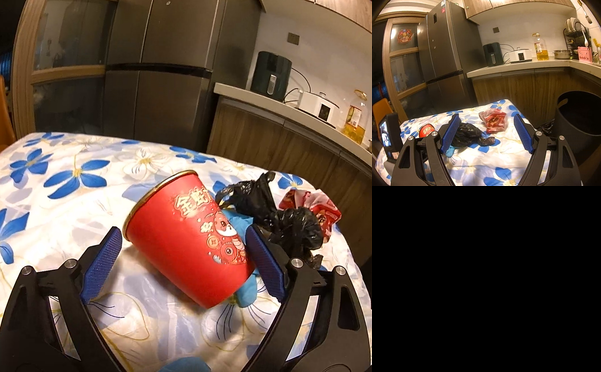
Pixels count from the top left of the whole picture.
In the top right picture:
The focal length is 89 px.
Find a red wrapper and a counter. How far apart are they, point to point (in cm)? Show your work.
Red wrapper: pixel (494, 121), depth ~ 27.5 cm
Counter: pixel (515, 67), depth ~ 68.0 cm
Offset in the image plane ~ 37.3 cm
Depth offset = 68.0 - 27.5 = 40.5 cm
Total distance = sqrt(offset in the image plane**2 + depth offset**2) = sqrt(37.3**2 + 40.5**2) = 55.1 cm
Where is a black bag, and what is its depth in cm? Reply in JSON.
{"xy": [468, 134], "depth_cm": 20.7}
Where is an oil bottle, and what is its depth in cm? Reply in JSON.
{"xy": [541, 47], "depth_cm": 77.5}
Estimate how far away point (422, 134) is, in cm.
18.6
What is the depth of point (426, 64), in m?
0.94
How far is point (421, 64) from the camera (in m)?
0.99
